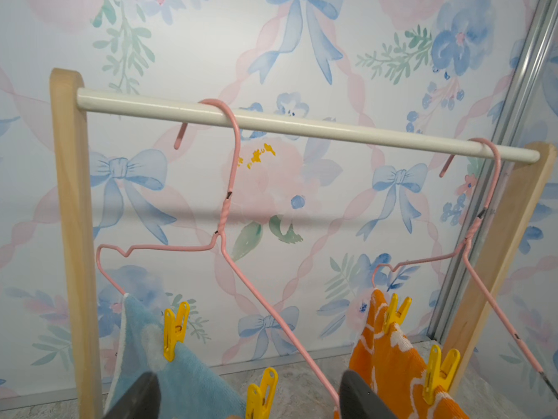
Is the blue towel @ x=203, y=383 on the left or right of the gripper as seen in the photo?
Left
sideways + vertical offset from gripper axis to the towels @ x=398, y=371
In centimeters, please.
Right 17.8 cm; down 21.3 cm
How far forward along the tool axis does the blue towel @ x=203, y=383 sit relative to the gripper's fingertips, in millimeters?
103 mm
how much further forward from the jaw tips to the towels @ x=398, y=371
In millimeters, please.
162 mm
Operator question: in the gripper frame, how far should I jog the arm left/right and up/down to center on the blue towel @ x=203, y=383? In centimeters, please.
Left 4.3 cm; down 14.9 cm
